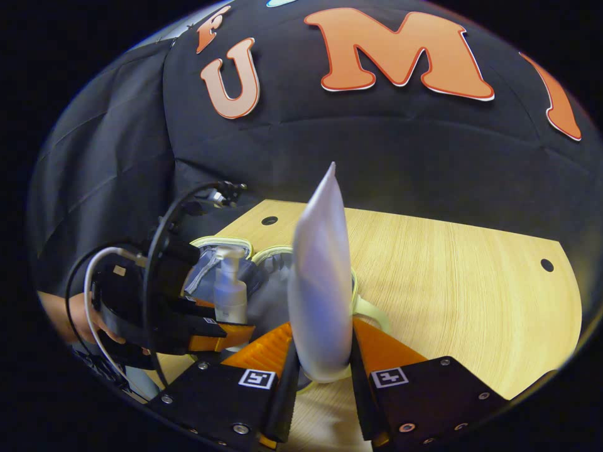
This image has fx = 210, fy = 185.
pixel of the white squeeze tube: (321,282)
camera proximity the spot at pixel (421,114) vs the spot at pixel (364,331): The spot at pixel (364,331)
